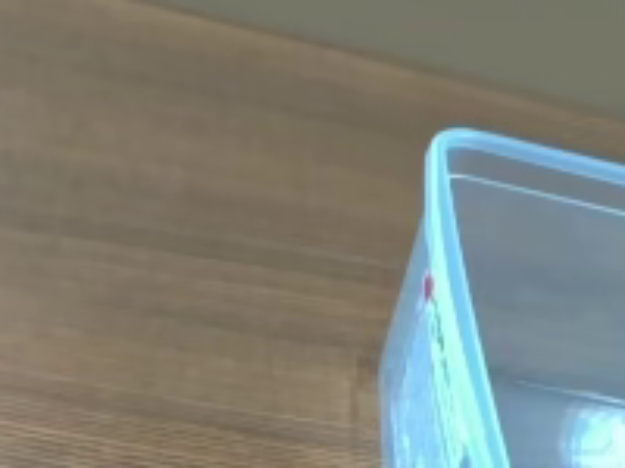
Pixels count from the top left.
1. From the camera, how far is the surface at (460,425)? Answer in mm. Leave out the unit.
228
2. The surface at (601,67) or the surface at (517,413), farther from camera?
surface at (601,67)
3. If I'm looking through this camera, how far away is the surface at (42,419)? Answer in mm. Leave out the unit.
322
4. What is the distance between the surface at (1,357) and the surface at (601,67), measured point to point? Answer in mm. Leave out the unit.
429
